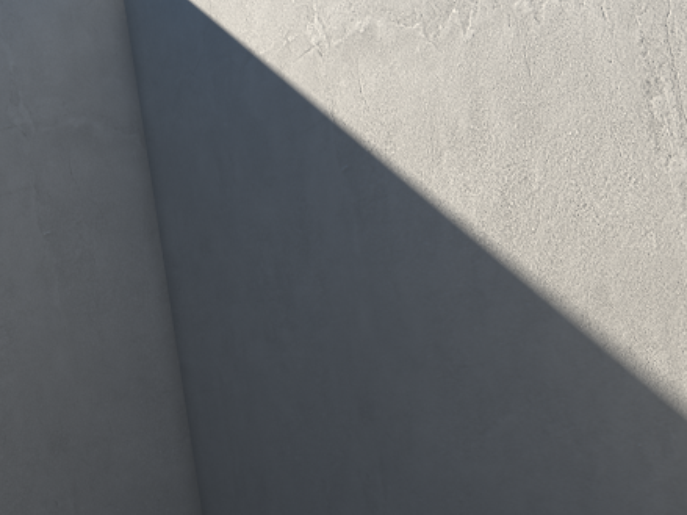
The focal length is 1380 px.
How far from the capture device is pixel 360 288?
4936 mm

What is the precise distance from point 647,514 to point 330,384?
4.76ft

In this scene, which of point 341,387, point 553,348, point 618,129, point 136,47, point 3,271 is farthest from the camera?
point 136,47

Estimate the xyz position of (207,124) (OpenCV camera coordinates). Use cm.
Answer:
(-55, -54, 560)

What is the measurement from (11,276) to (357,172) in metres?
1.58

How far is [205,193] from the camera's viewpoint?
18.6 ft

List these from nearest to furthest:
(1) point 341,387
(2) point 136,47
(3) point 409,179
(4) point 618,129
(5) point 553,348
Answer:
1. (4) point 618,129
2. (5) point 553,348
3. (3) point 409,179
4. (1) point 341,387
5. (2) point 136,47

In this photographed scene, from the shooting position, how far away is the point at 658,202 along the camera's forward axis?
3.89m

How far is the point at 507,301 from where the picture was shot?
4.37 m

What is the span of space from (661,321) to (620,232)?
28 centimetres

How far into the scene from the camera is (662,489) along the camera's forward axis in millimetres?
3974

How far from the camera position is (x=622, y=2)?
392 cm

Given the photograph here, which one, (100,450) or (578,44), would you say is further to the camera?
(100,450)

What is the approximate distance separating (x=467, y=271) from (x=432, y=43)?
743mm

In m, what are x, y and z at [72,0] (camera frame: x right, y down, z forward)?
(-1.16, -1.10, 5.86)

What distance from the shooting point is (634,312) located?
3.99m

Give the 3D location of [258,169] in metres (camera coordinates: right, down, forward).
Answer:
(-0.33, -0.34, 5.35)

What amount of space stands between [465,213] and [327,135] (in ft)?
2.43

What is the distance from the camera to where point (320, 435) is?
521 centimetres

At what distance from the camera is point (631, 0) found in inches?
153

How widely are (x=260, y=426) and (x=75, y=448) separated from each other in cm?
78

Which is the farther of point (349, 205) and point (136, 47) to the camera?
point (136, 47)

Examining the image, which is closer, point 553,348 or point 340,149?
point 553,348
